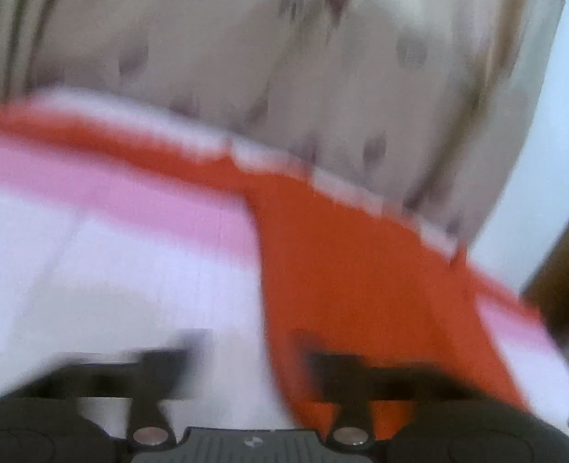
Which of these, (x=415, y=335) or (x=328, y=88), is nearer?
(x=415, y=335)

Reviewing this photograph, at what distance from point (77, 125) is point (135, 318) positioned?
0.983 feet

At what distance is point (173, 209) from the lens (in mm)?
371

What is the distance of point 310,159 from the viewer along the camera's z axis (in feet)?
2.25

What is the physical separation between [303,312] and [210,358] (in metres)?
0.11

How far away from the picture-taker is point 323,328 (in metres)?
0.31

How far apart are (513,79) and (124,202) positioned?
2.481 ft

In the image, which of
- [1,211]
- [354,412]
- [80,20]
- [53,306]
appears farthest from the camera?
[80,20]

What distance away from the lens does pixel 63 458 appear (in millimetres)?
41

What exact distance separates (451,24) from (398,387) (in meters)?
0.73

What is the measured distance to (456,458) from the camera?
4.7 centimetres

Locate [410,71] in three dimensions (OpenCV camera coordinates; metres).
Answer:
(0.256, -0.322, 0.596)

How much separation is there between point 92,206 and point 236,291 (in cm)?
17.2

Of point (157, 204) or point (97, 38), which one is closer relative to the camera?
point (157, 204)

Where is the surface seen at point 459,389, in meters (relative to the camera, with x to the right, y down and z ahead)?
(0.050, 0.042, 0.078)

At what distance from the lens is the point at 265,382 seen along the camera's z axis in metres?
0.23

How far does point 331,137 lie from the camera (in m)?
0.67

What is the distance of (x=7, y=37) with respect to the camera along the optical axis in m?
0.39

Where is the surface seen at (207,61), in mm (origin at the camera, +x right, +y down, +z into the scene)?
(-132, -312, 551)

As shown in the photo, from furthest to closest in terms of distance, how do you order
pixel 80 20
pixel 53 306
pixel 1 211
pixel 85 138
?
pixel 80 20 → pixel 85 138 → pixel 1 211 → pixel 53 306

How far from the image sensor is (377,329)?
1.113 feet

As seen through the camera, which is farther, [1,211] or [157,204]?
[157,204]

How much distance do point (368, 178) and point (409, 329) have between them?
42.7 cm
